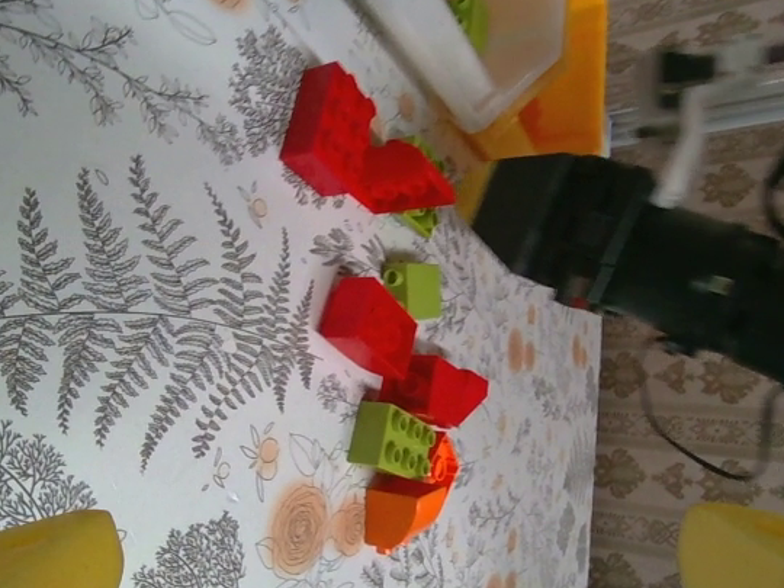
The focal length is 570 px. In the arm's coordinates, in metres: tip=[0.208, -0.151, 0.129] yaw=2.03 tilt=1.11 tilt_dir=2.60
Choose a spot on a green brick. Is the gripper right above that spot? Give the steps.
Green brick: pixel (391, 440)
Where the gripper would land: (28, 465)
Offset right in the picture ≈ 0.160 m
Offset up in the picture ≈ -0.013 m (measured parallel to the ground, though from here the point appears above the landing spot)
Picture right, in the arm's axes = (cos(yaw), sin(yaw)) = (cos(2.03), sin(2.03)) = (-0.443, 0.896)
Picture up, in the arm's axes = (-sin(yaw), cos(yaw)) = (-0.896, -0.443)
Move = offset right × picture right + offset up × picture up = 0.160 × (-0.443, 0.896) + (-0.013) × (-0.896, -0.443) = (-0.059, 0.149) m
Goal = tip + move = (0.208, -0.151) + (-0.059, 0.149) = (0.149, -0.002) m
Length of the move = √((-0.059)² + 0.149²) = 0.160 m
Lined up (within 0.02 m)? 0.160 ≥ 0.02, so no
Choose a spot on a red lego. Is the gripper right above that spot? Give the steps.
Red lego: pixel (365, 323)
Where the gripper would land: (28, 465)
Offset right in the picture ≈ 0.130 m
Offset up in the picture ≈ 0.044 m
Picture right, in the arm's axes = (cos(yaw), sin(yaw)) = (cos(2.03), sin(2.03)) = (-0.443, 0.896)
Picture up, in the arm's axes = (-sin(yaw), cos(yaw)) = (-0.896, -0.443)
Move = offset right × picture right + offset up × picture up = 0.130 × (-0.443, 0.896) + 0.044 × (-0.896, -0.443) = (-0.097, 0.097) m
Goal = tip + move = (0.208, -0.151) + (-0.097, 0.097) = (0.111, -0.054) m
Length of the move = √((-0.097)² + 0.097²) = 0.137 m
Lined up (within 0.02 m)? 0.137 ≥ 0.02, so no
